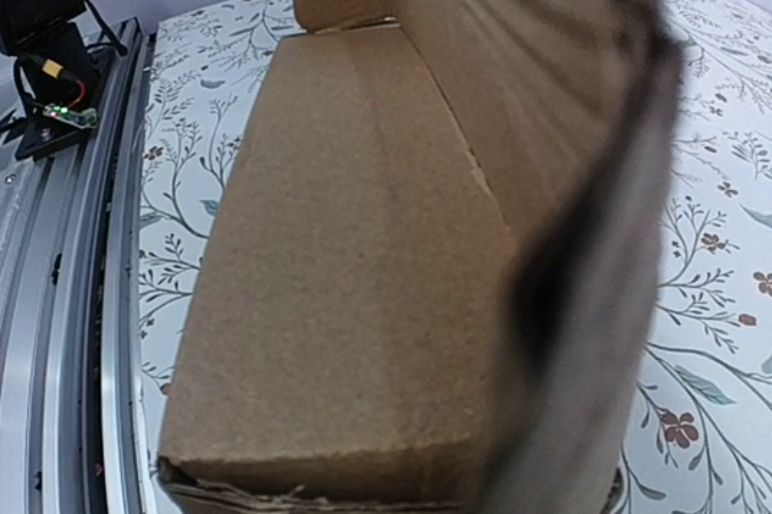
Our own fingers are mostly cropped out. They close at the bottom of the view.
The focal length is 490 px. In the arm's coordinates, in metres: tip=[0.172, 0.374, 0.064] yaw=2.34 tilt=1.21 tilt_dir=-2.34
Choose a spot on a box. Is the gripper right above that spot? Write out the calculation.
Box: at (356, 261)
Spot straight below the gripper: (392, 496)
Offset right in the image: about 0.000 m
Offset up in the image: about 0.020 m
Image right, in the arm's axes = (cos(yaw), sin(yaw)) = (cos(2.34), sin(2.34)) = (-0.696, 0.718)
Image up, in the arm's axes = (-sin(yaw), cos(yaw)) = (-0.718, -0.696)
Move = offset right * image right + offset up * image up = 0.000 * (-0.696, 0.718) + 0.020 * (-0.718, -0.696) = (-0.014, -0.014) m
Target = tip + move = (0.172, 0.374) + (-0.014, -0.014) = (0.158, 0.360) m
Length of the move = sqrt((-0.014)^2 + (-0.014)^2) = 0.01980 m
Lined up (within 0.02 m)? 0.01980 < 0.02, so yes
